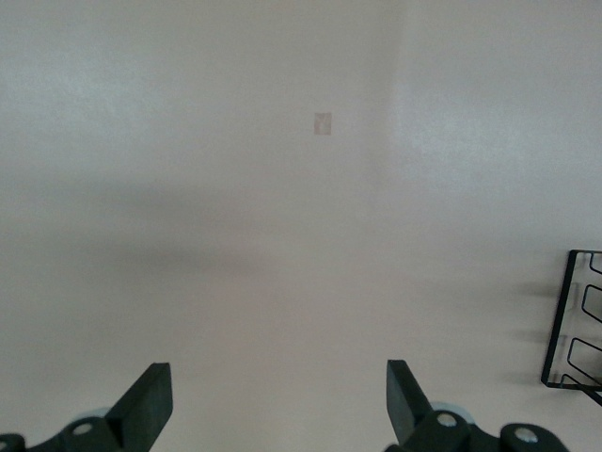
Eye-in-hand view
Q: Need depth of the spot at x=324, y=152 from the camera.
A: 20.3 inches
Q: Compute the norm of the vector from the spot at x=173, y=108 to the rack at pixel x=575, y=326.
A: 27.3 inches
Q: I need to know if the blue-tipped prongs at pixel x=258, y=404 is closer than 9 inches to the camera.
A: not in the image
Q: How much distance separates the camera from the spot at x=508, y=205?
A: 21.0 inches
